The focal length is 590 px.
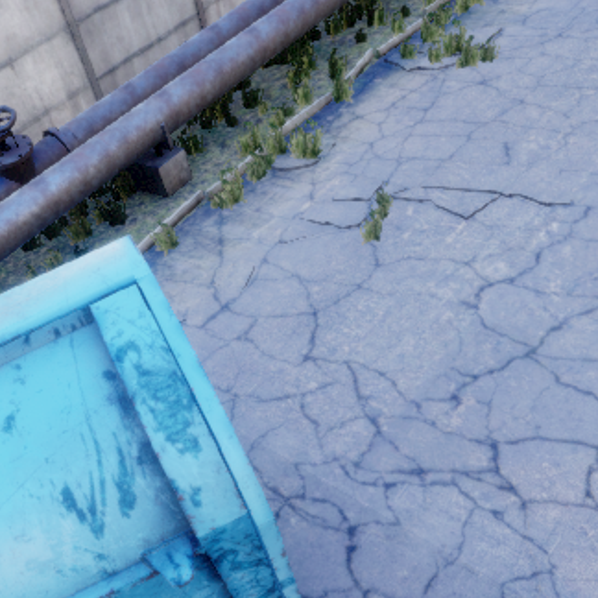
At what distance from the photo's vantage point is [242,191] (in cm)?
869

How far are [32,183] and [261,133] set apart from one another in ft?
13.3

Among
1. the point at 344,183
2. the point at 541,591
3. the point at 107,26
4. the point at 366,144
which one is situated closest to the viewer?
the point at 541,591

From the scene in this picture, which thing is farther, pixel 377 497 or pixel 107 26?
pixel 107 26

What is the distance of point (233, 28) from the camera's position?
10.8m

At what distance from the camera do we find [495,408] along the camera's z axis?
549 centimetres

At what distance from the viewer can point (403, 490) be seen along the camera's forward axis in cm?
497

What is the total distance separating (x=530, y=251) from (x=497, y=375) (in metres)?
1.81

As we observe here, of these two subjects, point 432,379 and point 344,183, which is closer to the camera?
point 432,379

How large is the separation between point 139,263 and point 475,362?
12.7 ft

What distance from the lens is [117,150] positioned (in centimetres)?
837

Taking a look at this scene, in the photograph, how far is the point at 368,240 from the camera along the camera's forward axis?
762 cm

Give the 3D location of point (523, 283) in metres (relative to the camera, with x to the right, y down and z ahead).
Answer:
(2.21, -0.08, 6.66)

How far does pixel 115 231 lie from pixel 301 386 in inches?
177

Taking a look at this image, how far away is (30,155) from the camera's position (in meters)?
8.30

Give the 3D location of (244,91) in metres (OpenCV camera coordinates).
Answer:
(-1.04, -3.48, 10.96)

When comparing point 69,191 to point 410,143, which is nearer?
point 69,191

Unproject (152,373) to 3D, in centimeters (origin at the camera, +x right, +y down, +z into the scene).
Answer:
(-68, 35, 265)

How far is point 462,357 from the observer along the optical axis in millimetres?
6005

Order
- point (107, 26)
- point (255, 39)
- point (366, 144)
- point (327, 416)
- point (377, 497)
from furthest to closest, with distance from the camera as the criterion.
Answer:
point (107, 26), point (255, 39), point (366, 144), point (327, 416), point (377, 497)

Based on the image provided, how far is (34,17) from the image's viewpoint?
391 inches

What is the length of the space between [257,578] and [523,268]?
480cm

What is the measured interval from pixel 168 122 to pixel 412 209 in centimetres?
374
